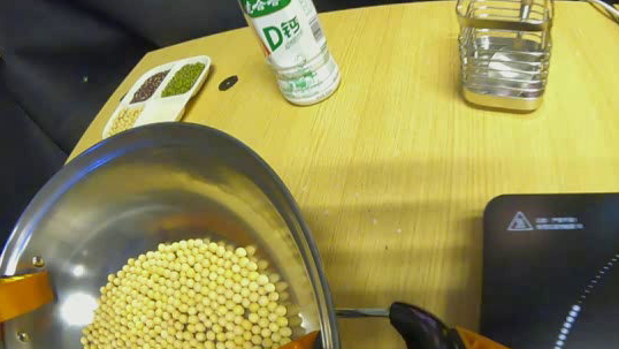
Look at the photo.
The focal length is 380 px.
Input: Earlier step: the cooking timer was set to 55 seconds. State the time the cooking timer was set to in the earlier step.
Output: 55 seconds
Input: How far back from the lens is the spot at (348, 199) (centimetres)? Leave out the unit.
Output: 29.2
Input: What's the distance from my viewpoint to the table near (406, 166) (centimetres)? Leave out the unit.
Output: 29.1
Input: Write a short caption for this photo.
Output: Ingredients and cookware set out on a wooden tabletop.
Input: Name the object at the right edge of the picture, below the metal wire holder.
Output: A black cooktop
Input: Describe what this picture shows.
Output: A metal pan of round, pale yellow beans is in the foreground over a light wooden table that also holds a bottle, a divided dish of beans, a metal wire holder and a black cooktop.
